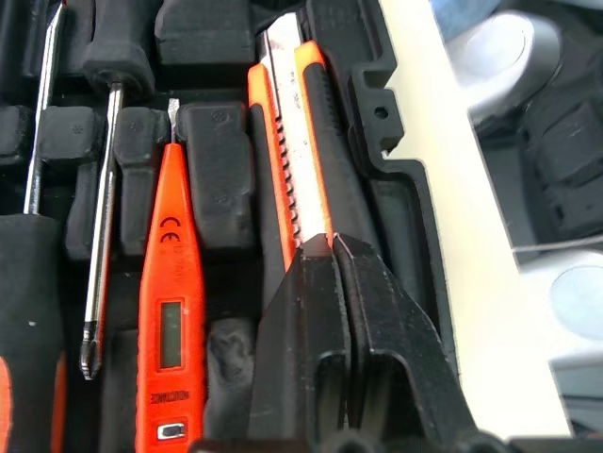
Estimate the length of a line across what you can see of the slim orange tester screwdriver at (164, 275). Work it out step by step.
Actual size ~ 1.6 cm
Opposite edges: (142, 275), (201, 277)
Size in pixels = sqrt((201 - 142)**2 + (277 - 275)**2) = 59 px
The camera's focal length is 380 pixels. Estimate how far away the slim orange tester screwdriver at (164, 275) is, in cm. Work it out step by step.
Distance from the camera = focal length * actual size / size in pixels = 380 * 1.6 / 59 = 10.3 cm
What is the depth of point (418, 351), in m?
0.061
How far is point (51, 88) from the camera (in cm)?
12.5
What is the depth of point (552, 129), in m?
0.306
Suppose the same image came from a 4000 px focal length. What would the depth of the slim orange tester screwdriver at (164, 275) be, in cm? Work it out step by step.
Distance from the camera = focal length * actual size / size in pixels = 4000 * 1.6 / 59 = 108.5 cm
